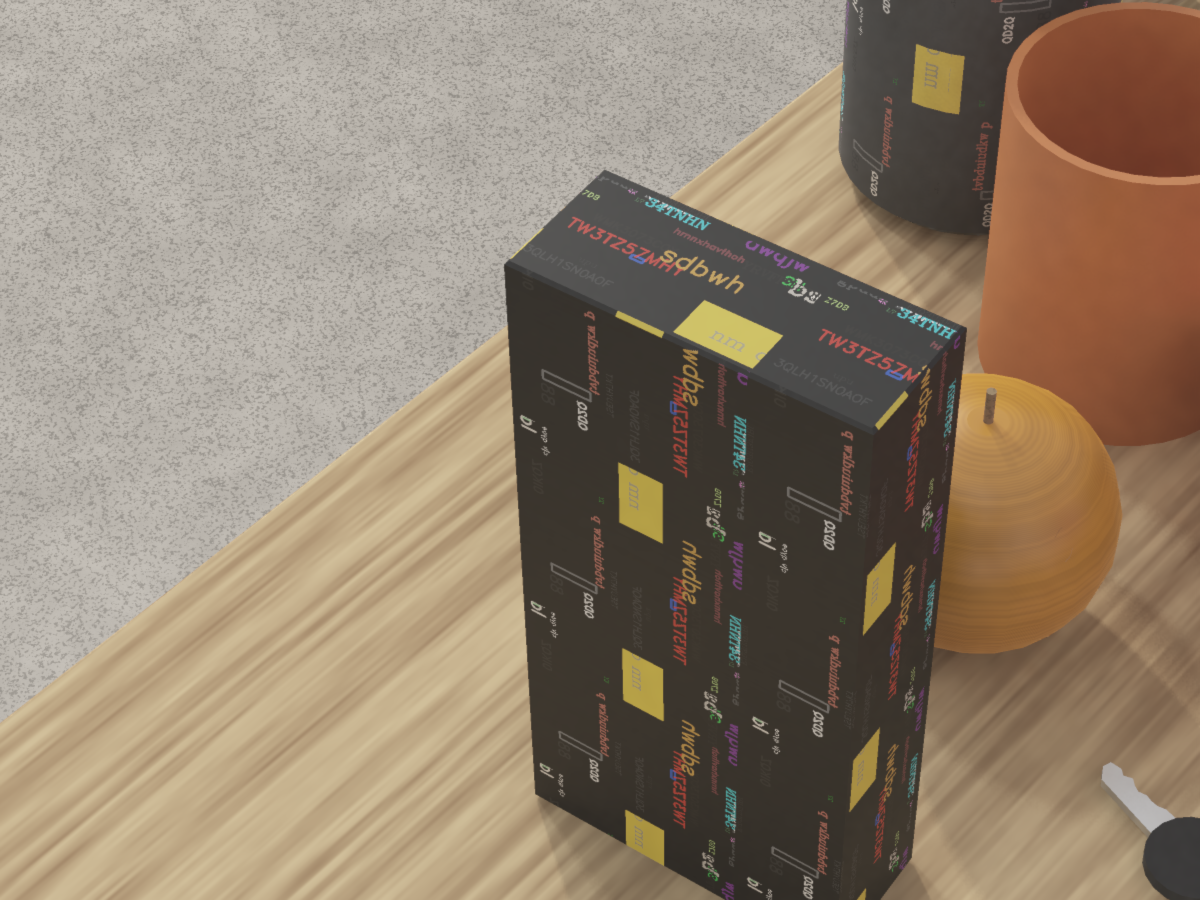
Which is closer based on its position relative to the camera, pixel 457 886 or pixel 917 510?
pixel 917 510

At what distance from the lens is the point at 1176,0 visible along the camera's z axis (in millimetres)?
899

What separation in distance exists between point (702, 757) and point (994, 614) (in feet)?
0.30

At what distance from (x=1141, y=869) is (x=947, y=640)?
0.07 m

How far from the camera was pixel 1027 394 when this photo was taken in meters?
0.69

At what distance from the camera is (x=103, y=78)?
2.31 metres

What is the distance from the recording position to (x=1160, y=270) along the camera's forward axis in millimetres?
716

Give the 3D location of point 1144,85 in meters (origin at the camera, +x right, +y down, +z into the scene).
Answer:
(0.150, -0.100, 0.764)

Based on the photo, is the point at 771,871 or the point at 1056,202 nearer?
the point at 771,871

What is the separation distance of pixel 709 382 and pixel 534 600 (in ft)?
0.34

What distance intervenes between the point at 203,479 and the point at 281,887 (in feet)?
4.40

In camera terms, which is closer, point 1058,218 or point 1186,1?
point 1058,218

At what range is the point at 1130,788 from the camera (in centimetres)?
67.8

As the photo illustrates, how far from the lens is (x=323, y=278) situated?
213.6cm

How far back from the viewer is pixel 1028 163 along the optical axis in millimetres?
716

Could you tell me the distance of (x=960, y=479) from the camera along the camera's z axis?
0.67m

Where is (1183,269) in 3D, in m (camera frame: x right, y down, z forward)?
(0.151, -0.047, 0.717)

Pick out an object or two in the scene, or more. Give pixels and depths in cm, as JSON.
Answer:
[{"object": "box", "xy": [727, 543], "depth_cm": 57.0}]
